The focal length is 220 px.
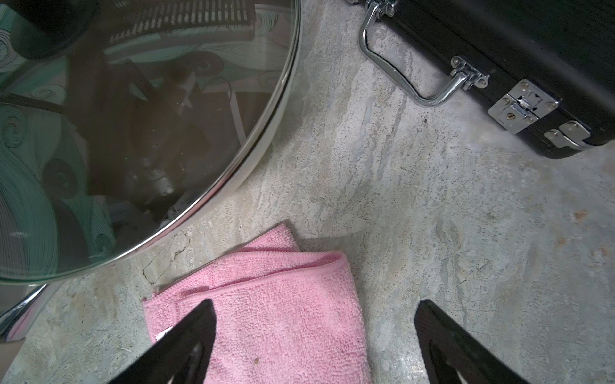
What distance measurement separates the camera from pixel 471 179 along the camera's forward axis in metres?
0.193

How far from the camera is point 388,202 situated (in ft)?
0.652

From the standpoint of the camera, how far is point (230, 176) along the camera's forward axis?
136mm

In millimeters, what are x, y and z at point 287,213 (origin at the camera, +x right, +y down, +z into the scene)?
(-25, 21, 209)

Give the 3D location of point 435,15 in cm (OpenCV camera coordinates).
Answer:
(10.1, -13.5, 17.9)

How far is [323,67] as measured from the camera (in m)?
0.237

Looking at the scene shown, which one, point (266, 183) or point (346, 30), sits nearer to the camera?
point (266, 183)

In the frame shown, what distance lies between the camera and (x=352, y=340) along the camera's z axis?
0.172 m

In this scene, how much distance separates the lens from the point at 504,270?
17.6cm

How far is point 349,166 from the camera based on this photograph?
21.0cm

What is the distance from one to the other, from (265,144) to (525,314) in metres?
0.231

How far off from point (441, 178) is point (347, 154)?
0.087m

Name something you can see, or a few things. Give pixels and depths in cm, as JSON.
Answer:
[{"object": "ribbed black case", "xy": [498, 50], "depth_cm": 15.9}]

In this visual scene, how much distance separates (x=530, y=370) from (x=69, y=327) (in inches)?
16.39

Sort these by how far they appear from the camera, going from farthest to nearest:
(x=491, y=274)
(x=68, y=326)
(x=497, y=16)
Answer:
1. (x=68, y=326)
2. (x=491, y=274)
3. (x=497, y=16)

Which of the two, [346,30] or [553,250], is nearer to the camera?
[553,250]

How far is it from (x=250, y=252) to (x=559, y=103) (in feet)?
0.841

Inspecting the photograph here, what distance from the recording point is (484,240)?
182 millimetres
